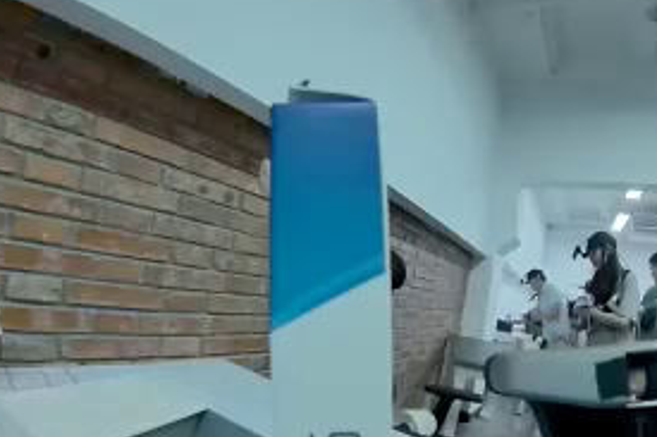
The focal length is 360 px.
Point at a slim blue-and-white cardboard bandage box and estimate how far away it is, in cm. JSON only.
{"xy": [326, 352], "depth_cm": 8.1}
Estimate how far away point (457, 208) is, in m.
2.092
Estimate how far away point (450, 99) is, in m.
1.876
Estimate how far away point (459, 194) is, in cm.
210.3
